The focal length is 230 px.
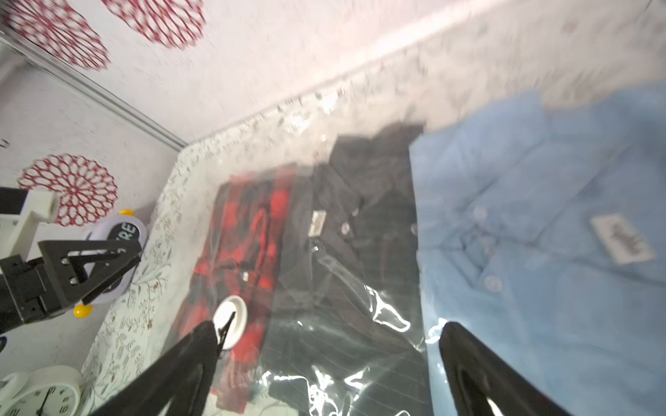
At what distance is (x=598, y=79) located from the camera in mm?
227

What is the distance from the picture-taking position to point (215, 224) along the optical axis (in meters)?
0.483

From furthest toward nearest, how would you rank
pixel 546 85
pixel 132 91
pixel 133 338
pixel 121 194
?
pixel 121 194 → pixel 132 91 → pixel 133 338 → pixel 546 85

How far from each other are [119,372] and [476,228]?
26.13 inches

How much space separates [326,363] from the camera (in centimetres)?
25.4

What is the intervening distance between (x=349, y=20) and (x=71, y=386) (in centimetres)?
82.9

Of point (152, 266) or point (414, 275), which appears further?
point (152, 266)

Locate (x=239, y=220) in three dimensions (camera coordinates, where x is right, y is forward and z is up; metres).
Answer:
(-0.173, 0.445, -0.028)

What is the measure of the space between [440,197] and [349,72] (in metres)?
0.318

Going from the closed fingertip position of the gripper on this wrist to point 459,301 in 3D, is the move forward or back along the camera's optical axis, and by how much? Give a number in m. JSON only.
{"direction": "forward", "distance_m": 0.118}

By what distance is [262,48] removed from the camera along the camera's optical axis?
47.2 cm

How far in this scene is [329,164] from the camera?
0.376 metres

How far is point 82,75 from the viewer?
1.961ft

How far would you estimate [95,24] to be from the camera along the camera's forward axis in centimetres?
47.7

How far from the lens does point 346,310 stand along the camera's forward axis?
265 mm

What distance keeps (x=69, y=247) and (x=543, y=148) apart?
50.6 cm

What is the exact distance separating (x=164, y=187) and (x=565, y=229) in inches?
36.66

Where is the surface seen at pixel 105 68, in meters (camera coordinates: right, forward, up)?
(-0.550, 0.569, 0.311)

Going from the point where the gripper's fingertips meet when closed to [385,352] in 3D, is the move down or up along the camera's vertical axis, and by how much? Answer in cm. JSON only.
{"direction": "down", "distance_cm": 8.4}

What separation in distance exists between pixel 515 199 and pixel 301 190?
0.912 feet

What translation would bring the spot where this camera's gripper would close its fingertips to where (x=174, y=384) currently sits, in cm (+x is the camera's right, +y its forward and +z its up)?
(-4.8, -2.4, -0.1)

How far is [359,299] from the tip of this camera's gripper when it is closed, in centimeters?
17.7

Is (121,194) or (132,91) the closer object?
(132,91)

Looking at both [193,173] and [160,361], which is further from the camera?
[193,173]

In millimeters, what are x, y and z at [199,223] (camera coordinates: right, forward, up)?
(-290, 517, -40)

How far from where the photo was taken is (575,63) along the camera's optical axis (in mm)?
244

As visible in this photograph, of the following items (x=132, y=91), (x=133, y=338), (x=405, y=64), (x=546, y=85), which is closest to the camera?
(x=546, y=85)
